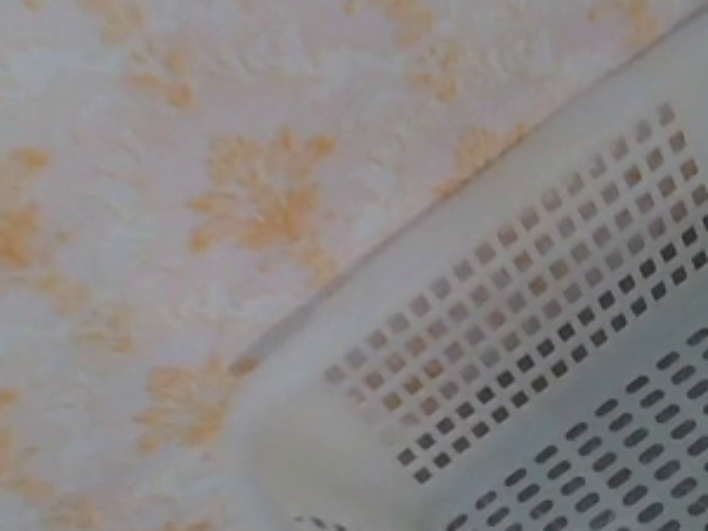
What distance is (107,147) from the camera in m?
0.281

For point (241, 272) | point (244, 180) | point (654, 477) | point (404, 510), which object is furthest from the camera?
point (404, 510)

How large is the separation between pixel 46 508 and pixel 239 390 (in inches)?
3.70

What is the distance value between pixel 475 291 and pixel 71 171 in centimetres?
15.6

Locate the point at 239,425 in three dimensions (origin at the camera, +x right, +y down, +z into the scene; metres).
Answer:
(-0.042, 0.059, 0.335)

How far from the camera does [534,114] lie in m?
0.350

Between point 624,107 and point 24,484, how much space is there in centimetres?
26.4

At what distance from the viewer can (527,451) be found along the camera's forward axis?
0.386 metres

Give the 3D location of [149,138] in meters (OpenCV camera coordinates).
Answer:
(-0.062, -0.038, 0.285)

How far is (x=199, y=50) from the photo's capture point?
0.276 m

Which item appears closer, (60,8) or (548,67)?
(60,8)

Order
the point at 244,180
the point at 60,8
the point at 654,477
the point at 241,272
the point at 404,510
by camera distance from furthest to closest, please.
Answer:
the point at 404,510
the point at 654,477
the point at 241,272
the point at 244,180
the point at 60,8

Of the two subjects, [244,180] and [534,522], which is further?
[534,522]

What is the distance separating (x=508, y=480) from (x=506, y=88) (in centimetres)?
16.0

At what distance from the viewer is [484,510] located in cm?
37.9

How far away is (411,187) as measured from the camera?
0.344 meters

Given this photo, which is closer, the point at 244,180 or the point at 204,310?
the point at 244,180

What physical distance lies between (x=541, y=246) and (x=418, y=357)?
6.3 cm

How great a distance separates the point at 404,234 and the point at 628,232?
91 millimetres

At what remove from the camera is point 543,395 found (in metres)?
0.389

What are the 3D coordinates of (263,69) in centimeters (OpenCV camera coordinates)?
(-2.8, -5.9, 28.9)

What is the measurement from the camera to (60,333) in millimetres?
312

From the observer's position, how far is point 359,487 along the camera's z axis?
364 mm
